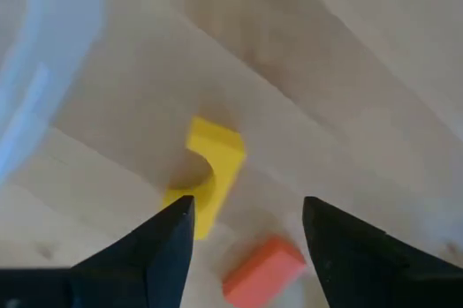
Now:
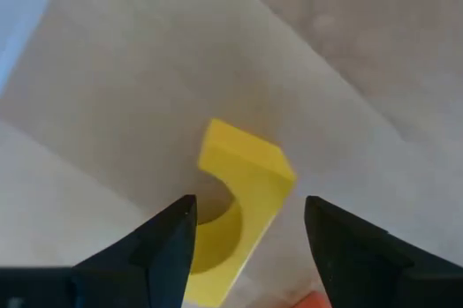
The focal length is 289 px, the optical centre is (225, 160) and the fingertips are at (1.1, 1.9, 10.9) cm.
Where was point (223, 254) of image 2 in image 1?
[205, 204]
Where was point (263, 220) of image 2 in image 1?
[229, 183]
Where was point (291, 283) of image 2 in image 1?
[255, 229]
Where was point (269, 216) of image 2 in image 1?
[233, 180]
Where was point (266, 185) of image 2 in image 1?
[232, 160]
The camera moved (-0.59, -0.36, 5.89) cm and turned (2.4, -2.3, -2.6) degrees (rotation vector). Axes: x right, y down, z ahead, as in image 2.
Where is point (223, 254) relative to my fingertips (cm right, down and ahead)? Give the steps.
Same point in image 1: (205, 204)
Lens distortion: small
Without the rotation = (205, 204) rotated by (-2.4, 2.3, 2.6) degrees = (214, 216)
Shift in y = 216 − 254 = -38 px
Pixels from centre = 216 − 160 = 56 px
Depth = (focal length × move down − pixels from centre × move ahead) ÷ shift = (289 × (-0.36) − 56 × 5.89) ÷ (-38) = (-104.04 − 329.84) ÷ (-38) = -433.88 ÷ (-38) = 11.4 cm
Right of the camera = (x − centre x) × depth ÷ focal length = (223 − 225) × 11.4 ÷ 289 = -0.1 cm
Down from the camera = (y − centre y) × depth ÷ focal length = (254 − 160) × 11.4 ÷ 289 = 3.7 cm
Offset = (right, down, depth) − fingertips = (-0.1, 3.7, 11.4) − (1.1, 1.9, 10.9) = (-1.2, 1.8, 0.5) cm
Would closing now pinch that exact spot? no
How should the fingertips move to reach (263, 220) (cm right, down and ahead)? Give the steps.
Same point in image 1: (229, 183)
Lens distortion: small
Without the rotation = (229, 183) rotated by (-2.4, 2.3, 2.6) degrees = (239, 196)
Shift in x = 239 − 263 = -24 px
Pixels from centre = 239 − 225 = 14 px
Depth = (focal length × move right − pixels from centre × move ahead) ÷ shift = (289 × (-0.59) − 14 × 5.89) ÷ (-24) = (-170.51 − 82.46) ÷ (-24) = -252.97 ÷ (-24) = 10.5 cm
Right of the camera = (x − centre x) × depth ÷ focal length = (263 − 225) × 10.5 ÷ 289 = 1.4 cm
Down from the camera = (y − centre y) × depth ÷ focal length = (220 − 160) × 10.5 ÷ 289 = 2.2 cm
Offset = (right, down, depth) − fingertips = (1.4, 2.2, 10.5) − (1.1, 1.9, 10.9) = (0.3, 0.3, -0.4) cm
Would closing now pinch that exact spot? yes
